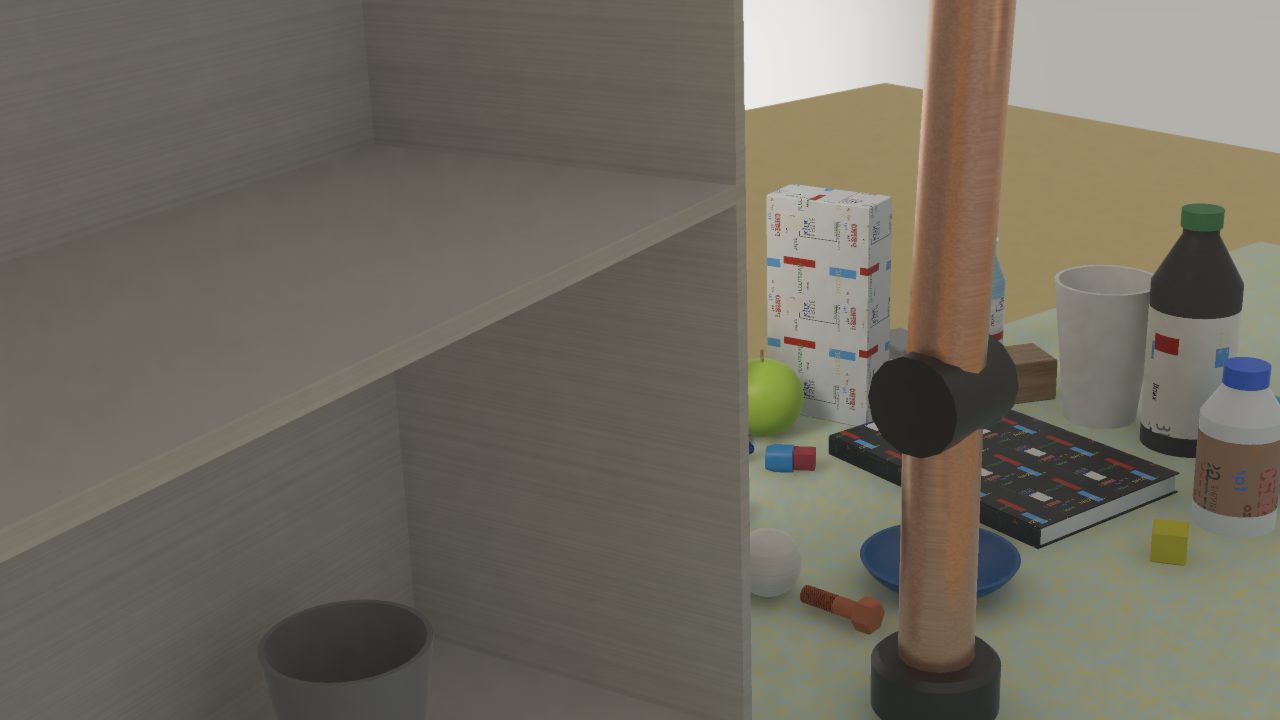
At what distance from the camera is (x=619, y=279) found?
2.850ft

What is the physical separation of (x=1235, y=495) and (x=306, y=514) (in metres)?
0.611

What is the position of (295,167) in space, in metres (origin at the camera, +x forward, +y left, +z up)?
(0.877, 0.178, 0.099)

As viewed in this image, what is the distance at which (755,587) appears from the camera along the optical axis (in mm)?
1064

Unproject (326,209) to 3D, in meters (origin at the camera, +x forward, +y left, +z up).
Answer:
(0.798, 0.147, 0.071)

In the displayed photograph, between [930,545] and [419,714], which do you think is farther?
[930,545]

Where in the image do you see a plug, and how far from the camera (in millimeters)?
(789,458), 1254 millimeters

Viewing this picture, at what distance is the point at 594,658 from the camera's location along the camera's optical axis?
0.959 metres

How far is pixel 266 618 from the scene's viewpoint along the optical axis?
911 mm

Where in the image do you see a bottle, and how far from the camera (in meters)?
[1238,453], 1.118 meters

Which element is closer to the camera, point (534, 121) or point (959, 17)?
point (959, 17)

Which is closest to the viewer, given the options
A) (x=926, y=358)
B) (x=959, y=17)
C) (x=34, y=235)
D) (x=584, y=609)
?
(x=34, y=235)

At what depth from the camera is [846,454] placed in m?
1.275

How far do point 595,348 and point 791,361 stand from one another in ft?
1.606

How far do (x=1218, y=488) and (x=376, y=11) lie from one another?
0.635 meters

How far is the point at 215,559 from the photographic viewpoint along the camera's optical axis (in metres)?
0.871

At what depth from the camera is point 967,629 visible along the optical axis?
91.6cm

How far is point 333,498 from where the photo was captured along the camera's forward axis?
0.944 meters

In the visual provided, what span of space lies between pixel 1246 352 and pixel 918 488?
2.300ft
